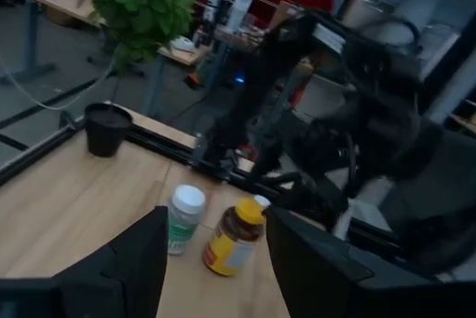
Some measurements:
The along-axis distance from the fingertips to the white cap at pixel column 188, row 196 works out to 34 cm.
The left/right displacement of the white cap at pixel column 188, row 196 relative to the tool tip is 2 cm left.
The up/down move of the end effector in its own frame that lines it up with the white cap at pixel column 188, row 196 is 14 cm down.
